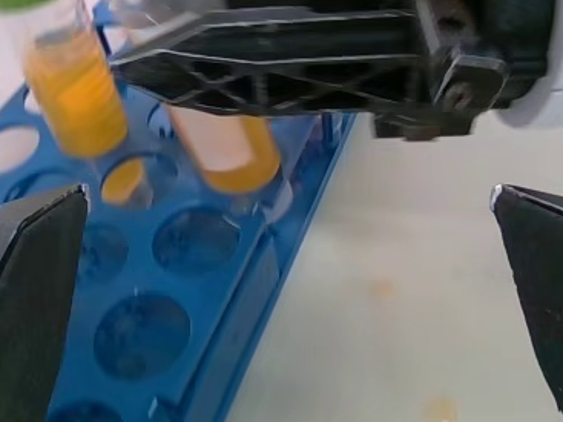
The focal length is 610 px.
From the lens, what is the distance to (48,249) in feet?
0.27

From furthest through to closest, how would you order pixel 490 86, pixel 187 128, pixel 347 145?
1. pixel 347 145
2. pixel 187 128
3. pixel 490 86

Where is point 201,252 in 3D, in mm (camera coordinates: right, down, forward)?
(-26, 13, 197)

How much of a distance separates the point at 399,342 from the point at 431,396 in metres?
0.02

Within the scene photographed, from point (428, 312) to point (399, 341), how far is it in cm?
1.6

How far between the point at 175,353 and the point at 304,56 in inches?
3.62

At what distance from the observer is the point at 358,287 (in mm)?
235

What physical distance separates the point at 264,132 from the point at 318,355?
3.22 inches

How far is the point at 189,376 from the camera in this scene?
165 millimetres

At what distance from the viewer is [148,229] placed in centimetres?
20.1

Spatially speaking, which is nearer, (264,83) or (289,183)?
(264,83)

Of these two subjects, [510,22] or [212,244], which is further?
[212,244]

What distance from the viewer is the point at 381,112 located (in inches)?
6.05

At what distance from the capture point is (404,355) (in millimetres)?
215

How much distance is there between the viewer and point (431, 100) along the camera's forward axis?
0.14 m

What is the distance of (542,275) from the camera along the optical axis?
0.307ft

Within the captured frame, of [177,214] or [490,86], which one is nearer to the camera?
[490,86]

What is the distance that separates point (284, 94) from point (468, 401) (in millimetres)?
120

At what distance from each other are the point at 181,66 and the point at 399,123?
0.188 ft

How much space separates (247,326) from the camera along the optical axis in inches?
7.97

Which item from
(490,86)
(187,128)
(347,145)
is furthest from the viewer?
(347,145)

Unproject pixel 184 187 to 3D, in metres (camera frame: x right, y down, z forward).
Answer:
(-0.034, -0.008, 0.212)

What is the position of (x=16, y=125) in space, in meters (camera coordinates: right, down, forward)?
(-0.108, -0.035, 0.237)
